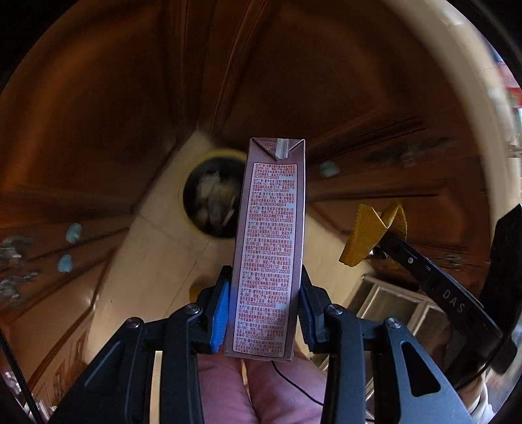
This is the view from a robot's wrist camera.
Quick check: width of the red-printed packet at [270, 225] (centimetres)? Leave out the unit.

3.3

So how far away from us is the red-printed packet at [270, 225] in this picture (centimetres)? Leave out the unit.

10.3

